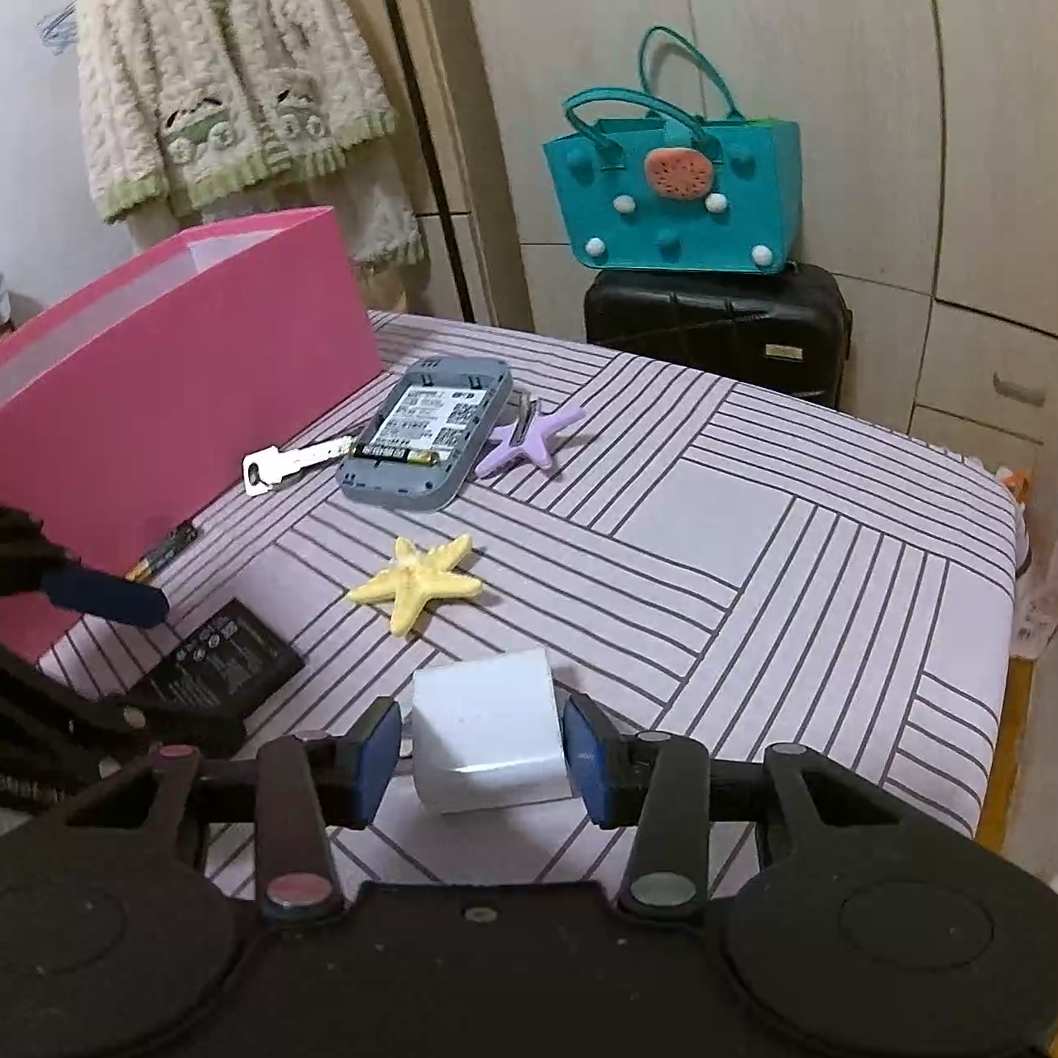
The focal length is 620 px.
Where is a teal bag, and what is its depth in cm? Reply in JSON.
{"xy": [678, 195], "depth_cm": 60.8}
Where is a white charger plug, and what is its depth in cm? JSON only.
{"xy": [488, 749], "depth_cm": 13.0}
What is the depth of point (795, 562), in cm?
20.6
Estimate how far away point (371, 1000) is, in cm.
4.3
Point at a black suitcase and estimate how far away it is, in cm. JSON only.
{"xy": [720, 327], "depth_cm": 68.2}
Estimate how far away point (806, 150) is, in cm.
61.2
